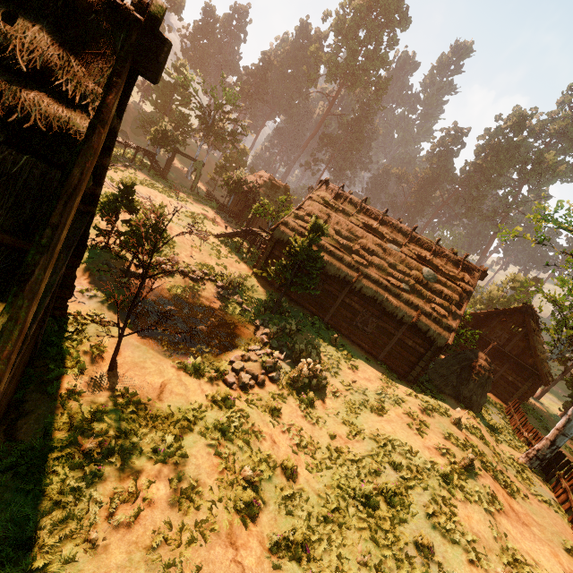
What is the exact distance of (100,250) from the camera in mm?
13117

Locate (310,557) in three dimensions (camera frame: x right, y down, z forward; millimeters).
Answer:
(528, 6023, 6371)

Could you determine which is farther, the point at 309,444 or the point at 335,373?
the point at 335,373

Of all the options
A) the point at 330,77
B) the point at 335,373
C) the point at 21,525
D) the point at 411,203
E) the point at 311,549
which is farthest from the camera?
the point at 411,203

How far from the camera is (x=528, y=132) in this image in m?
59.3

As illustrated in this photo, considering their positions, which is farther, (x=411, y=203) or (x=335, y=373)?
(x=411, y=203)

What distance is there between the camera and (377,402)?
42.8 ft

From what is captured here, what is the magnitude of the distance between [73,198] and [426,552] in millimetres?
9992

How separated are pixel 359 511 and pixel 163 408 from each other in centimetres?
614

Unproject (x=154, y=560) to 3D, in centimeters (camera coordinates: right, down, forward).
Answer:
(-229, 474, 496)

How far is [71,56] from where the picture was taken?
3.09 meters

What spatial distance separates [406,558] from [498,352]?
24.7 m

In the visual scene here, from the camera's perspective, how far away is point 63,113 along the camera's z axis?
2797 millimetres

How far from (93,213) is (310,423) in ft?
32.2

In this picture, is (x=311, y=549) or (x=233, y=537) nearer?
(x=233, y=537)

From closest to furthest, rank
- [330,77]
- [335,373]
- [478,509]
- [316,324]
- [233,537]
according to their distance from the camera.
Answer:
1. [233,537]
2. [478,509]
3. [335,373]
4. [316,324]
5. [330,77]

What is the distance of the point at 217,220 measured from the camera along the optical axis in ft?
92.7

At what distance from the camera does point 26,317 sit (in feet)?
8.04

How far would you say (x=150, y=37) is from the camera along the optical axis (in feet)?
12.5

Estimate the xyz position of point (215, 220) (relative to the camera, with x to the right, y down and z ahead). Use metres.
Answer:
(-6.92, -6.40, 27.86)

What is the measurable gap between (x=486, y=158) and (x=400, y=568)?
7645 cm

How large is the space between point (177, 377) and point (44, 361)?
358cm

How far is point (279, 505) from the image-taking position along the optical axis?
288 inches
